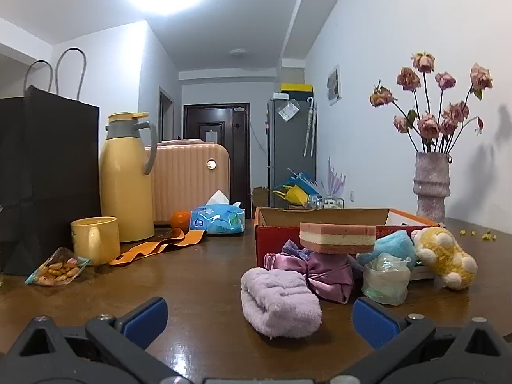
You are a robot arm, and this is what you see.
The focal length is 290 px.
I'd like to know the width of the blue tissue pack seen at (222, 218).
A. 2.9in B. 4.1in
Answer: A. 2.9in
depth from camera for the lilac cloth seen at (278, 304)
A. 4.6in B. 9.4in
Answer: B. 9.4in
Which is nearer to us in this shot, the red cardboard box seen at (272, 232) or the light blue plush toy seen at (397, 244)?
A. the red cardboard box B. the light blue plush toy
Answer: B. the light blue plush toy
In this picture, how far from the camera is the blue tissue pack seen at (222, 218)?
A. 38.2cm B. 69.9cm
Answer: B. 69.9cm
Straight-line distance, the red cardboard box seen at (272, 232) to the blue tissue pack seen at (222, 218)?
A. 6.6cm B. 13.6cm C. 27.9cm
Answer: C. 27.9cm
